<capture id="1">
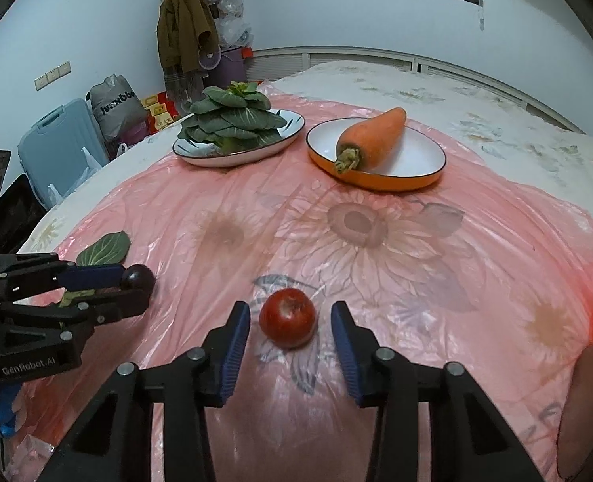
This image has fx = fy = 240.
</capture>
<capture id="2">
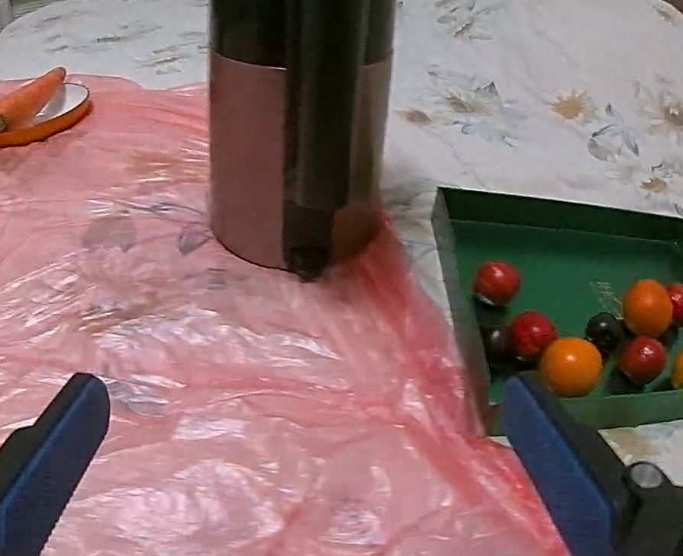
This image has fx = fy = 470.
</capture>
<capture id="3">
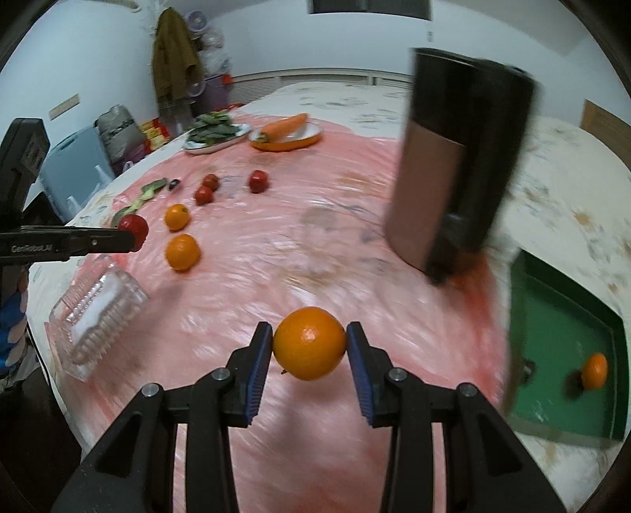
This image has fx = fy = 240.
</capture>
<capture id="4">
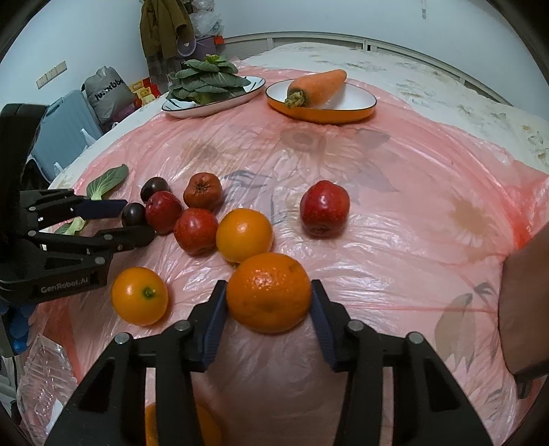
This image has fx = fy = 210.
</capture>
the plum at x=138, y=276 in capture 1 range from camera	142 mm
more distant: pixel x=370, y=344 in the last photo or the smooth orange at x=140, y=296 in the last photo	the smooth orange at x=140, y=296 in the last photo
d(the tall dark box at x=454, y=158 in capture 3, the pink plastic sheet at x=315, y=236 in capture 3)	176 mm
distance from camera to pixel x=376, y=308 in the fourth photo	104 mm
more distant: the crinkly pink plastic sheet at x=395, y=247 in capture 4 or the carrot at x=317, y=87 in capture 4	the carrot
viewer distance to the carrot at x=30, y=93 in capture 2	475 mm
